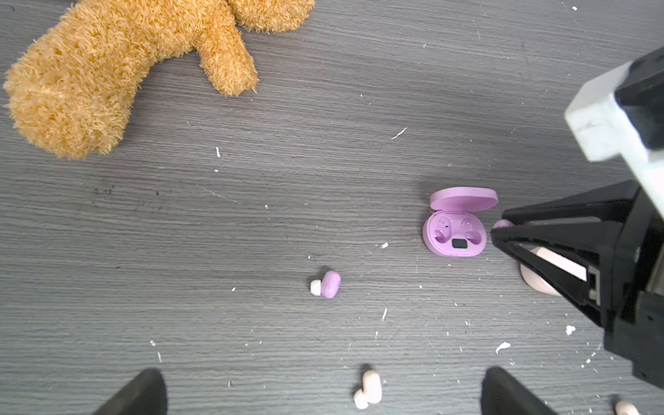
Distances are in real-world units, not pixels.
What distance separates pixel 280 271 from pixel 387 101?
0.210 metres

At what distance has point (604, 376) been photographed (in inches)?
12.50

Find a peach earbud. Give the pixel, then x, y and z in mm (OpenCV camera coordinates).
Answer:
(370, 386), at (30, 132, 262)

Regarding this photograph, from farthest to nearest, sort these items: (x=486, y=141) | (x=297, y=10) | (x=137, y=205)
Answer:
(x=486, y=141) → (x=297, y=10) → (x=137, y=205)

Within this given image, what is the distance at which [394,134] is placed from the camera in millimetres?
354

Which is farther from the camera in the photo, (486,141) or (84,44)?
(486,141)

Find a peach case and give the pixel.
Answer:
(534, 282)

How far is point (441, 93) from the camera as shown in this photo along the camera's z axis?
0.385 meters

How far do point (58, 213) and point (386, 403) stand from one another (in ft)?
1.015

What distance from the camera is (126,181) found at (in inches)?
11.15

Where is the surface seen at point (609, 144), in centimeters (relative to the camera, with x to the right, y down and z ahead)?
(12.4, -2.6, 15.2)

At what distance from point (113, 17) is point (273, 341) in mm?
274

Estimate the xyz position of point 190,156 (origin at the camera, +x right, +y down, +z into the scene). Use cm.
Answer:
(-13.3, -4.5, 30.1)

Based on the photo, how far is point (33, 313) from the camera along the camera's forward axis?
0.792 ft

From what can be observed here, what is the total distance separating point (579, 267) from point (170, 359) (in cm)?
29.9

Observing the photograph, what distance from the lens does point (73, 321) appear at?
24.5 centimetres

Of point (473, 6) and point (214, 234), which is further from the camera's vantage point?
point (473, 6)

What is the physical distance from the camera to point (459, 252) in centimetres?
30.5

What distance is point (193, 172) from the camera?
0.976 feet
